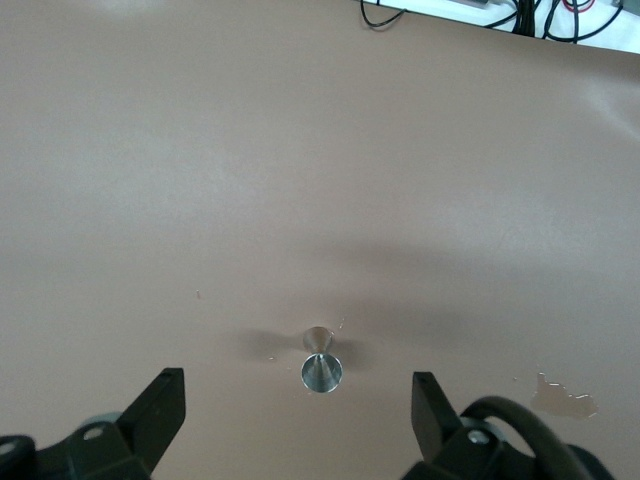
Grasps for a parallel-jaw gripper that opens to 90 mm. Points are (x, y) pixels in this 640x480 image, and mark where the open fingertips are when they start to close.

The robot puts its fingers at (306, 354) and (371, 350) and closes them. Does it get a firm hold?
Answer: No

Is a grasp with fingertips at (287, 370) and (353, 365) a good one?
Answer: Yes

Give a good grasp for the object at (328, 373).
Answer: [[292, 370], [347, 361]]

